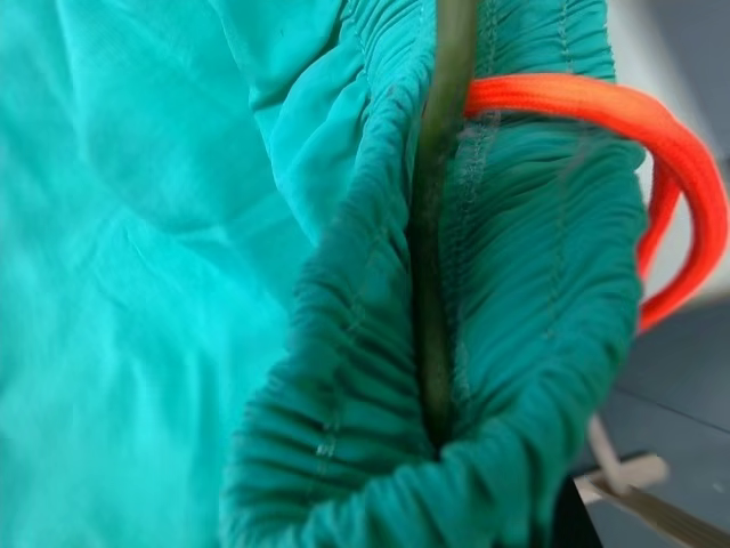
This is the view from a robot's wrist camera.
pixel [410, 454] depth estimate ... 7.0 cm
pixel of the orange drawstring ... [674, 147]
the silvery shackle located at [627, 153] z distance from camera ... not in view
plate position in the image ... not found
